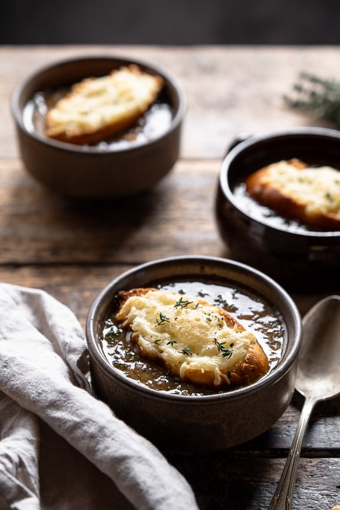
Hey, how wide's the dark glazed bowl located at <194, 410> in centimeters? Tell me briefly.
12.7 cm
Actual length of the baguette slice located at <190, 337>, please. Report lengths in centimeters. Tell me briefly.
Roughly 10.0 cm at its longest.
What is the true length of the bowl rim located at <193, 399>, not its size in pixels in centimeters? Tell me briefly.
Maybe 12.8 cm.
How big is the french onion soup located at <193, 336> along its longest side in centimeters? Tell me briefly.
I'd put the french onion soup located at <193, 336> at 11.0 cm.
Say how far the bowl rim located at <193, 399> is from the baguette slice located at <190, 337>. Report lengths in centimeters. Tell me briefly.
roughly 5.3 cm
